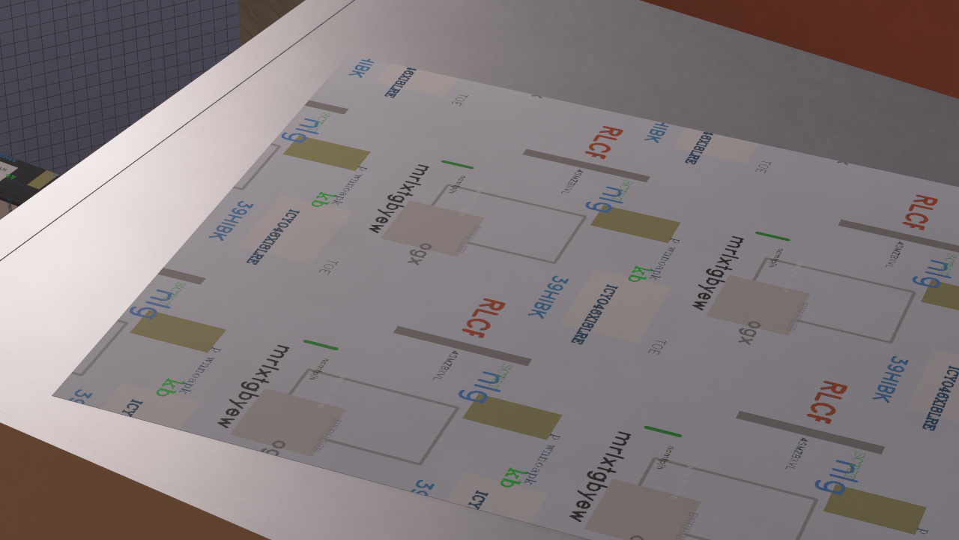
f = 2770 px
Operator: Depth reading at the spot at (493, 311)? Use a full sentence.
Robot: The spot at (493, 311) appears at a camera distance of 837 mm.
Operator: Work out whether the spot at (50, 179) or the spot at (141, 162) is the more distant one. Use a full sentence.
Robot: From the camera's viewpoint, the farther of the spot at (50, 179) and the spot at (141, 162) is the spot at (50, 179).
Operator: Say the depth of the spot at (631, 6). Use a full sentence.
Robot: The camera sees the spot at (631, 6) at a depth of 991 mm.
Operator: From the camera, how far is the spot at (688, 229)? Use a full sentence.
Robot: The spot at (688, 229) sits 874 mm from the camera.
